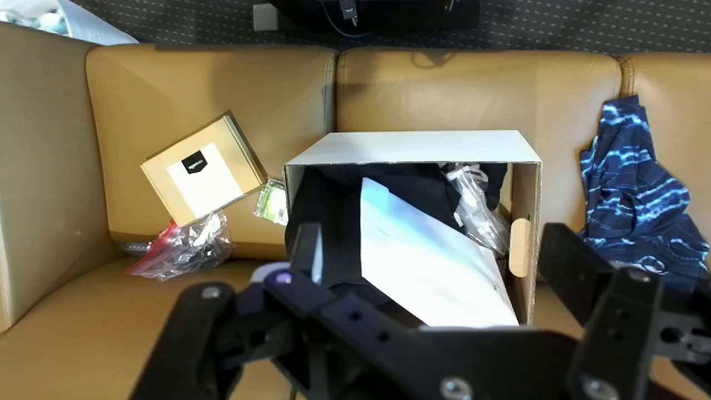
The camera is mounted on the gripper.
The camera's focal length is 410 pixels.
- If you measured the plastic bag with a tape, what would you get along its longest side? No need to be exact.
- roughly 200 millimeters
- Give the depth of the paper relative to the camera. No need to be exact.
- roughly 601 millimeters
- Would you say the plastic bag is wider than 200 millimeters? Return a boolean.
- false
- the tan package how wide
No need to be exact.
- roughly 170 millimeters
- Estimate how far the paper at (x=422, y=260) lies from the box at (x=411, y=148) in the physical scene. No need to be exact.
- roughly 206 millimeters
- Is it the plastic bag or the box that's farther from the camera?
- the plastic bag
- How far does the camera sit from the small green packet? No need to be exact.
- roughly 915 millimeters
